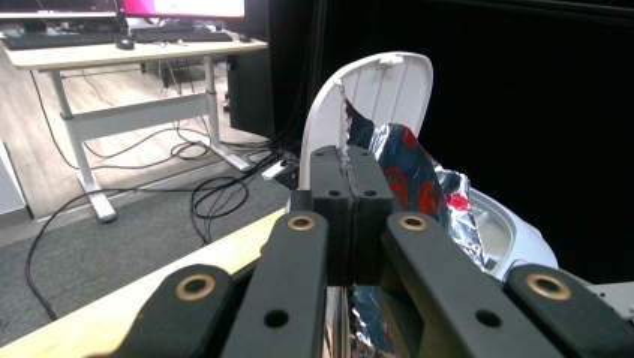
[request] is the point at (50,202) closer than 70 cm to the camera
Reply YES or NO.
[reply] NO
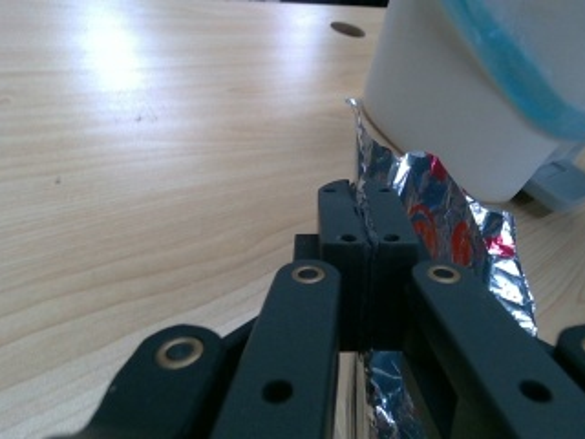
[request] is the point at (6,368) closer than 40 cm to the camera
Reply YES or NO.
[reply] YES
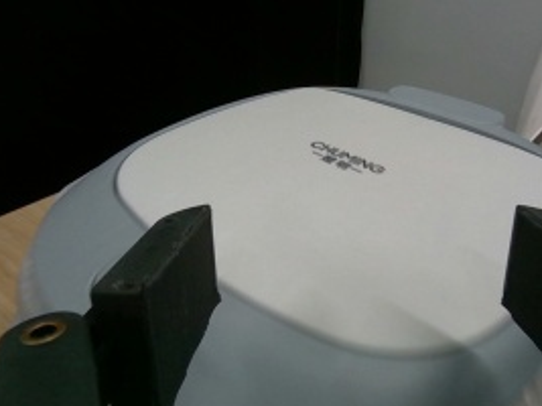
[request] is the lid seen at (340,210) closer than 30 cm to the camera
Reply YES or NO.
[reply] YES
